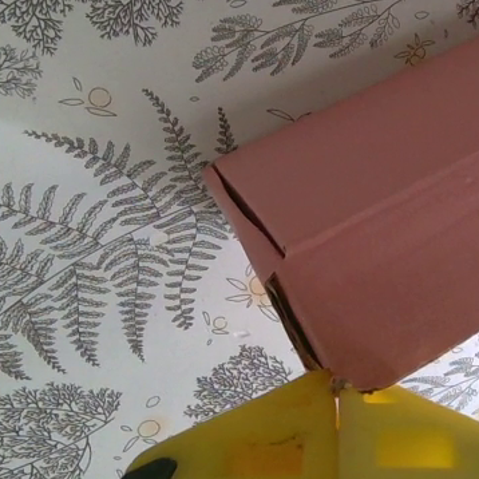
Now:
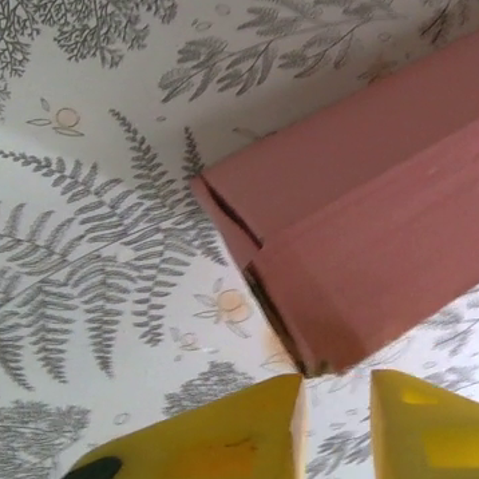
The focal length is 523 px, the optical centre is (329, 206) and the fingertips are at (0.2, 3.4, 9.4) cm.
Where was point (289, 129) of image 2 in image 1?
[319, 116]
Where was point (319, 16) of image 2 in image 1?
out of view
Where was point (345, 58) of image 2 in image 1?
[382, 37]
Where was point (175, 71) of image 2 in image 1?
[209, 50]
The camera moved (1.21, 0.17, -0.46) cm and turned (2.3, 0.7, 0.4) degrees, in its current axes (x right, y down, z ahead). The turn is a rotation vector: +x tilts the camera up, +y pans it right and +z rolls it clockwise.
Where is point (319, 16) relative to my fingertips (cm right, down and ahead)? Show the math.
Same point in image 1: out of view, so can't triangulate
Estimated depth ≈ 21.8 cm
Right of the camera = (x − centre x) × depth / focal length = (319 − 329) × 21.8 / 523 = -0.4 cm
Down from the camera = (y − centre y) × depth / focal length = (16 − 206) × 21.8 / 523 = -7.9 cm
Offset = (right, down, depth) − fingertips = (-0.4, -7.9, 21.8) − (0.2, 3.4, 9.4) = (-0.6, -11.3, 12.4) cm
Between the fingers? no
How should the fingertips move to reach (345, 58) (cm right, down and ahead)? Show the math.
Same point in image 1: (382, 37)
Lens distortion: small
With the camera's turn undone = (382, 37) rotated by (-2.3, -0.7, -0.4) degrees = (374, 60)
Shift in x = 374 − 345 = 29 px
Pixels from centre = 374 − 329 = 45 px
Depth = (focal length × move right − pixels from centre × move ahead) / shift = (523 × 1.21 − 45 × (-0.46)) / 29 = (632.83 − (-20.7)) / 29 = 653.53 / 29 = 22.5 cm
Right of the camera = (x − centre x) × depth / focal length = (345 − 329) × 22.5 / 523 = 0.7 cm
Down from the camera = (y − centre y) × depth / focal length = (58 − 206) × 22.5 / 523 = -6.4 cm
Offset = (right, down, depth) − fingertips = (0.7, -6.4, 22.5) − (0.2, 3.4, 9.4) = (0.5, -9.8, 13.1) cm
Between the fingers? no
